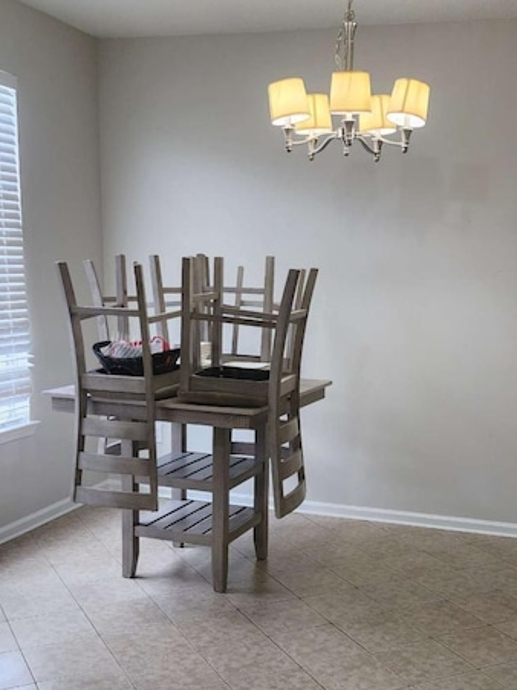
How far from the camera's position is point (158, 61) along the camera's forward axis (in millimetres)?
5017

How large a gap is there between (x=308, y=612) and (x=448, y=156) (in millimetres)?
2498

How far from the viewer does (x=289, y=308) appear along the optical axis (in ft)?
11.1

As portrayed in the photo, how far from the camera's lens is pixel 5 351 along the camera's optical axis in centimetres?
437

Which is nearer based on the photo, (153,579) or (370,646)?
(370,646)

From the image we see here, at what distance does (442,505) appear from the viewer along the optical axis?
458 cm

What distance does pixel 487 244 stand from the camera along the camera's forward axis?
173 inches

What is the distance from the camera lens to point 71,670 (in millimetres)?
2989

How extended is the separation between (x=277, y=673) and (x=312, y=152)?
7.17 ft

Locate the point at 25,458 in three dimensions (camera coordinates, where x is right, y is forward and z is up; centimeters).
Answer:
(-127, 456, -63)

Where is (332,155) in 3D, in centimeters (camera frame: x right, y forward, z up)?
(42, 468, 104)

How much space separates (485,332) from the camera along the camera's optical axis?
4420 mm

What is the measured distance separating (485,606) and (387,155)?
96.5 inches

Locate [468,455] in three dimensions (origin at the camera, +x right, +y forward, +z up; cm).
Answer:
(118, 450, -62)

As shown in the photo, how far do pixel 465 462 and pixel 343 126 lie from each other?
2058mm

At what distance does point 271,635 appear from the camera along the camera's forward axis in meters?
3.26

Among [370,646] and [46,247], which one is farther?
[46,247]

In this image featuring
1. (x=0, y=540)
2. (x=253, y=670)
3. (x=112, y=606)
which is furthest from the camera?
(x=0, y=540)

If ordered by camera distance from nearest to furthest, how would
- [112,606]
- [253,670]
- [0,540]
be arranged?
1. [253,670]
2. [112,606]
3. [0,540]

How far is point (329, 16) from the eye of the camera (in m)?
4.41

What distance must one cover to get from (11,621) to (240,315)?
1.59 m

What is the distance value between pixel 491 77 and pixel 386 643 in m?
2.91

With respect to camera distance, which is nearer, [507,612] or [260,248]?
[507,612]
